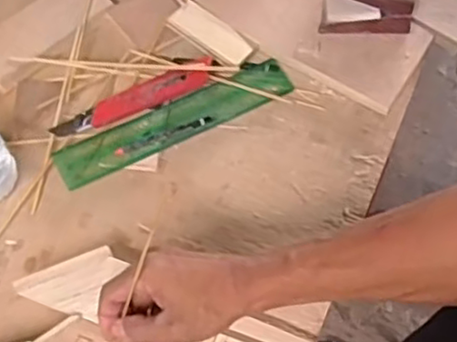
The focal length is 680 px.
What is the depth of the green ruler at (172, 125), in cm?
70.3
